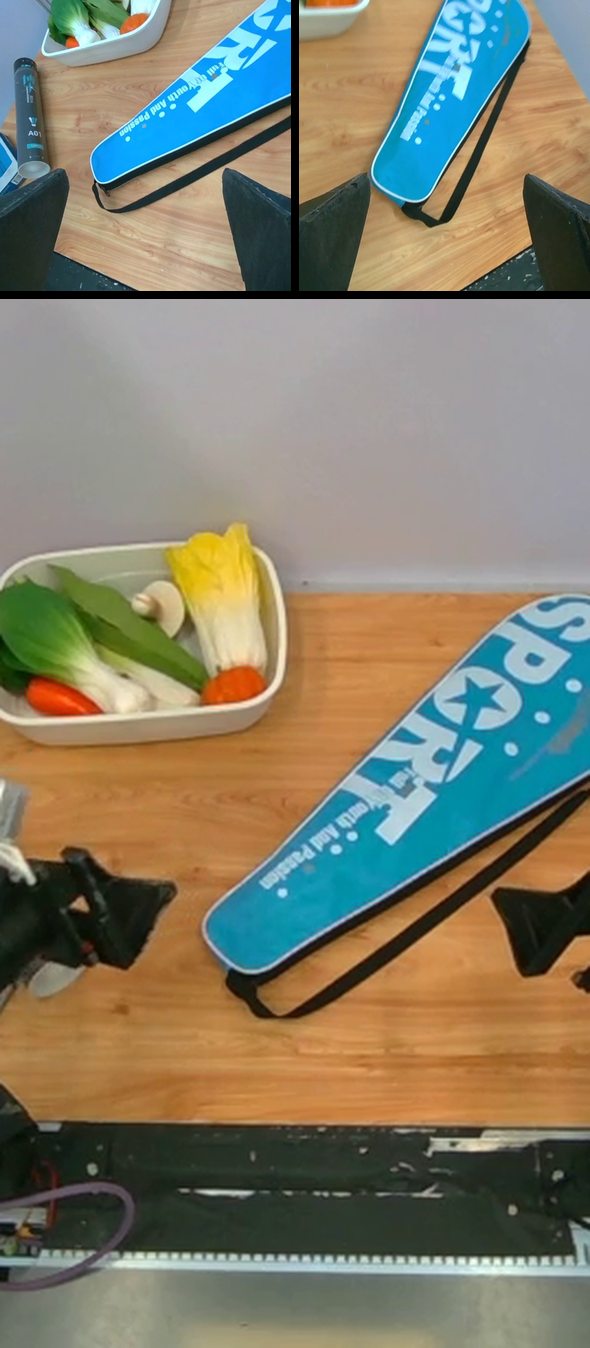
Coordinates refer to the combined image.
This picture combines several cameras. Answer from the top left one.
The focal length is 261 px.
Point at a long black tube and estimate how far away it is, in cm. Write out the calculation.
Pixel: (30, 115)
Edges: (16, 119), (43, 117)
Size in pixels = √((43 - 16)² + (119 - 117)²) = 27 px
True size ≈ 6.3 cm
Distance = focal length × true size / size in pixels = 261 × 6.3 / 27 = 60.9 cm
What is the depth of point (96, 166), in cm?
49.5
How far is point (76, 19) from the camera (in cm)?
66.2
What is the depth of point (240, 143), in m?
0.414
